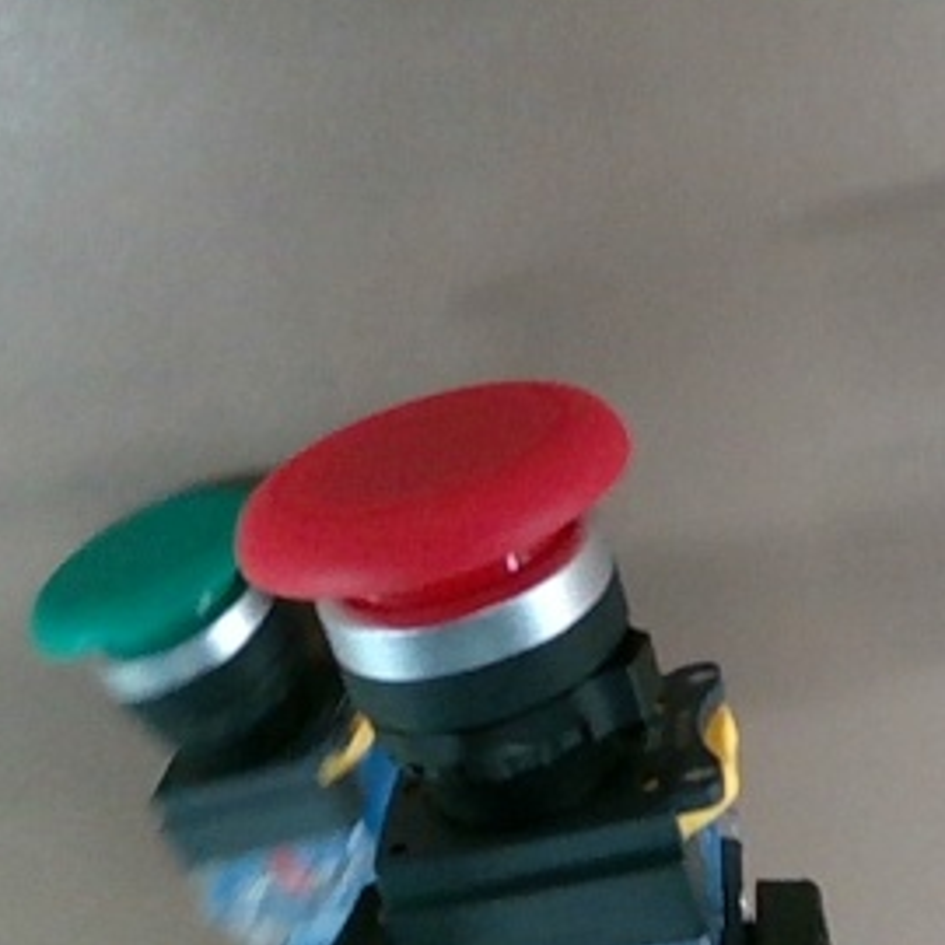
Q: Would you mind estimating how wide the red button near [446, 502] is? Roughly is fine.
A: 41 mm.
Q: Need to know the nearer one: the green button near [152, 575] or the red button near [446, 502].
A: The red button.
